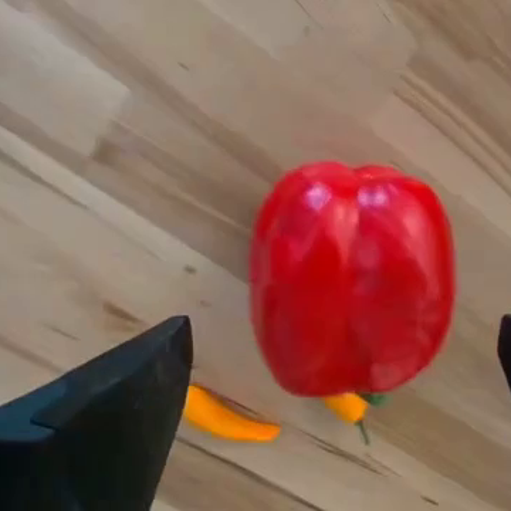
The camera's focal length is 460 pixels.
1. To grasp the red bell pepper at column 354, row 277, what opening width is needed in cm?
7.0 centimetres
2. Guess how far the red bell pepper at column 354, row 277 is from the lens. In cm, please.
14.5 centimetres
